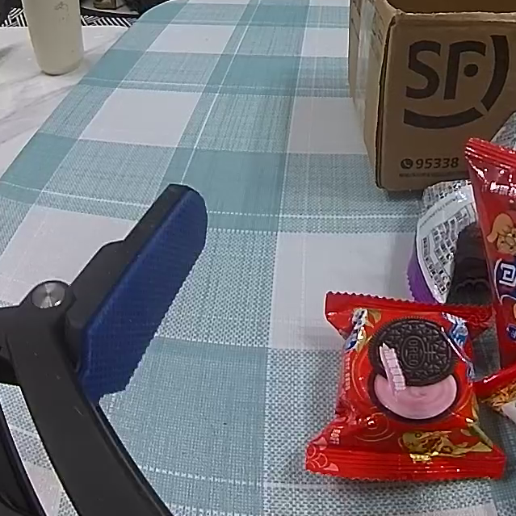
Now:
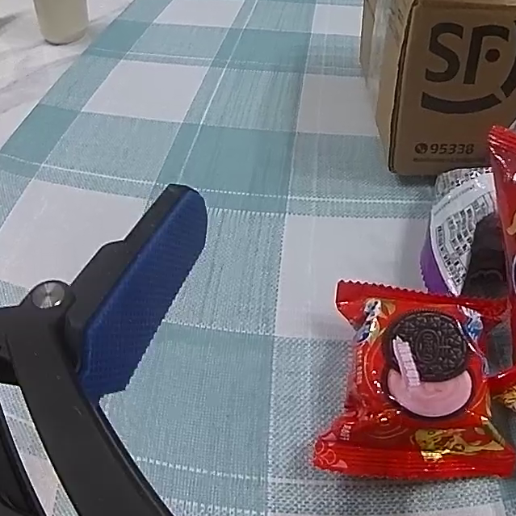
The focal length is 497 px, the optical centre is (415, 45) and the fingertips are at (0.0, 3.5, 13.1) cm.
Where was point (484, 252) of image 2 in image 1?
[468, 261]
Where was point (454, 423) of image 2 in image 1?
[440, 425]
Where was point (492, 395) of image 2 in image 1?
[480, 398]
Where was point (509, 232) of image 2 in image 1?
[489, 241]
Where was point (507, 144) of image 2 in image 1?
[484, 155]
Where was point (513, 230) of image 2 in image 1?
[493, 238]
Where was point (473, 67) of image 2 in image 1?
[453, 82]
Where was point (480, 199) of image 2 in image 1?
[463, 210]
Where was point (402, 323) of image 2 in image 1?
[388, 331]
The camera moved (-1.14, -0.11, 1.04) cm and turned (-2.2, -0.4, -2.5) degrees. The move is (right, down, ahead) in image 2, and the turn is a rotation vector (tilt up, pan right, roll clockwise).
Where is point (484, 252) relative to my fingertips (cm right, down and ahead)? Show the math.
Same point in image 1: (468, 261)
Lens distortion: too large to triangulate
Estimated depth ~ 26.4 cm
Right of the camera ~ 3.9 cm
Down from the camera ~ 11.8 cm
From the fingertips = (right, down, depth) - fingertips = (3.9, 11.8, 26.4) - (0.0, 3.5, 13.1) = (3.9, 8.3, 13.3) cm
Would closing now pinch that exact spot? no
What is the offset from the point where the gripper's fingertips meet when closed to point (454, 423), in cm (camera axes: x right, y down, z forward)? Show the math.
Same point in image 1: (440, 425)
Lens distortion: too large to triangulate
Estimated depth ~ 15.9 cm
Right of the camera ~ 1.6 cm
Down from the camera ~ 15.5 cm
From the fingertips = (right, down, depth) - fingertips = (1.6, 15.5, 15.9) - (0.0, 3.5, 13.1) = (1.6, 12.0, 2.8) cm
Would closing now pinch that exact spot? no
